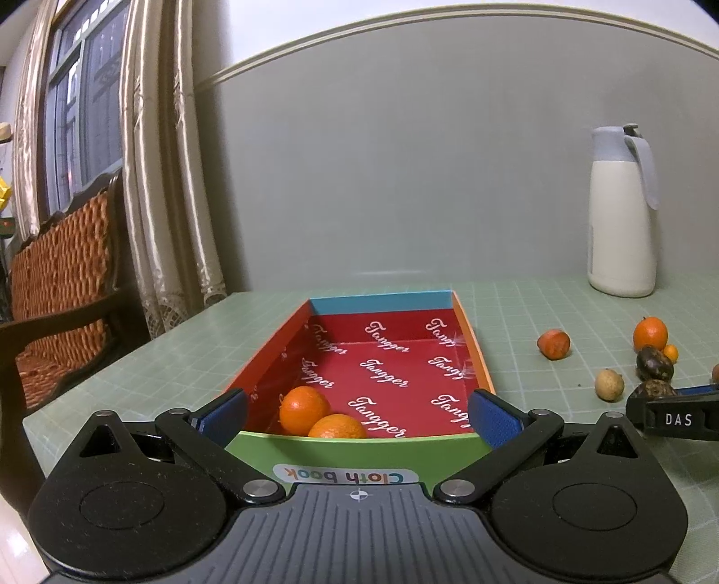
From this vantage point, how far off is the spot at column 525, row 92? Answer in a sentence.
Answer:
From where the picture was taken, the spot at column 525, row 92 is about 18.1 inches away.
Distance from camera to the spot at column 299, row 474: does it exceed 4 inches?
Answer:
Yep
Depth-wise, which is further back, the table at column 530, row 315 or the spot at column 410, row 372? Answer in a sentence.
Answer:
In terms of distance to the camera, between the table at column 530, row 315 and the spot at column 410, row 372 the larger belongs to the table at column 530, row 315.
